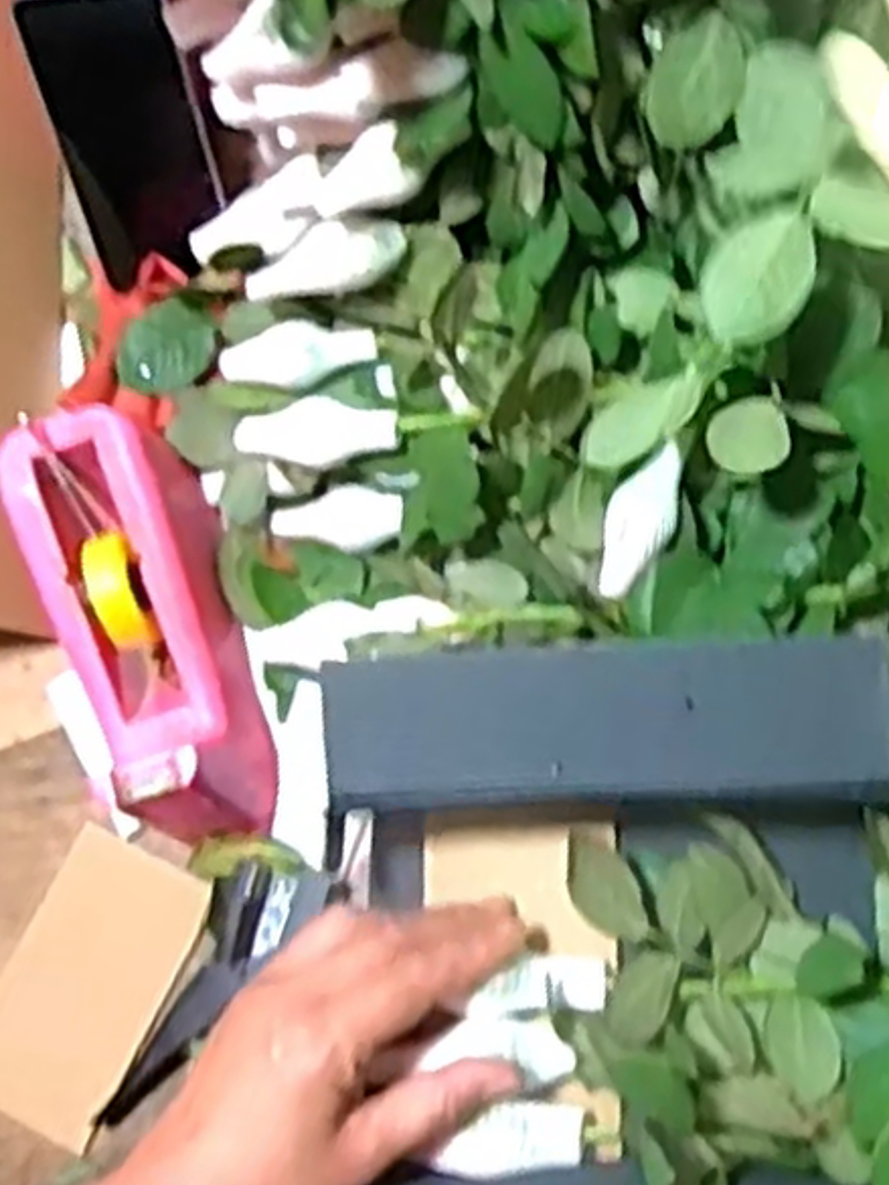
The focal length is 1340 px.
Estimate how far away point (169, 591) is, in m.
0.622
